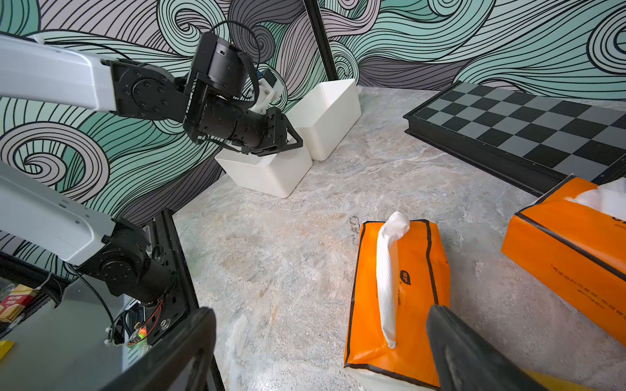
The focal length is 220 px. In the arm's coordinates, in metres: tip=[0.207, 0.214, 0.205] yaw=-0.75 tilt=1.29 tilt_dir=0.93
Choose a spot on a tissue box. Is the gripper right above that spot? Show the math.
Tissue box: pixel (564, 240)
Spot straight below the gripper: (374, 372)
Error right in the picture ≈ 0.180 m
Error up in the picture ≈ 0.081 m
Picture right, in the arm's axes = (cos(yaw), sin(yaw)) = (cos(-0.75), sin(-0.75)) = (0.732, -0.682)
Picture up, in the arm's axes = (-sin(yaw), cos(yaw)) = (0.682, 0.732)
Move = error right × picture right + error up × picture up = 0.180 × (0.732, -0.682) + 0.081 × (0.682, 0.732) = (0.187, -0.063) m
New position = tip + move = (0.207, 0.214) + (0.187, -0.063) = (0.394, 0.151) m
Distance to move = √(0.187² + (-0.063)²) = 0.197 m
Lined up (within 0.02 m)? 0.197 ≥ 0.02, so no
